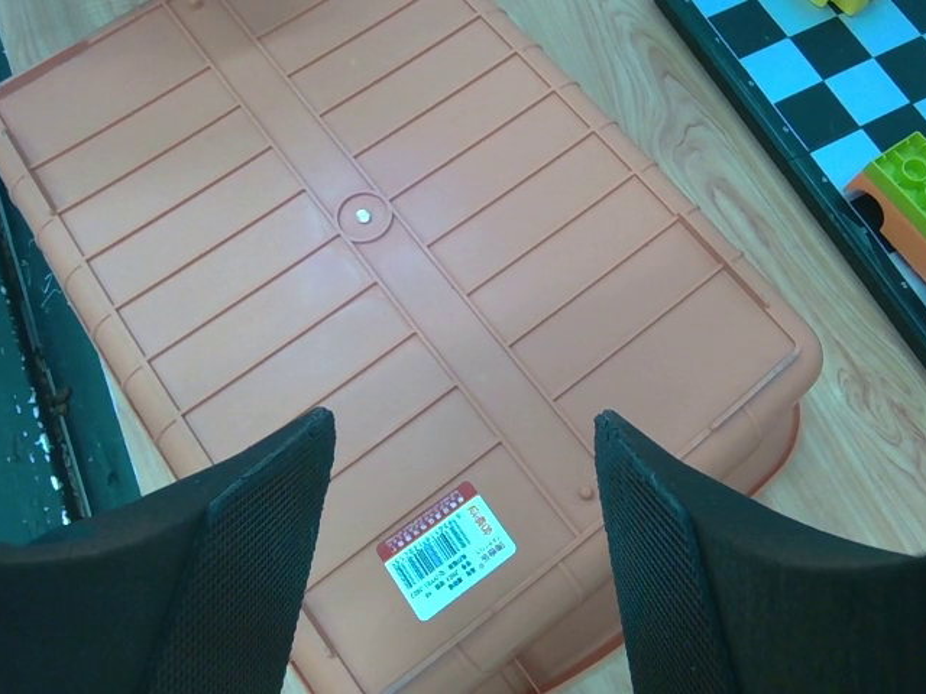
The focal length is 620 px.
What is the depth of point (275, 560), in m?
0.11
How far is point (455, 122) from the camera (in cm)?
26.0
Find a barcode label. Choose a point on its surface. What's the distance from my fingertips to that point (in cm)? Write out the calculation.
Where the fingertips would meet: pixel (463, 425), depth ≈ 14.9 cm
Barcode label: pixel (456, 545), depth ≈ 20.9 cm
Forward = object depth - fingertip depth = 20.9 - 14.9 = 6.0 cm
Right of the fingertips ≈ -0.5 cm
Down from the fingertips ≈ 4.9 cm
Total distance = sqrt(forward^2 + right^2 + down^2) = sqrt(6.0^2 + (-0.5)^2 + 4.9^2) = 7.8 cm
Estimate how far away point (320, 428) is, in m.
0.14
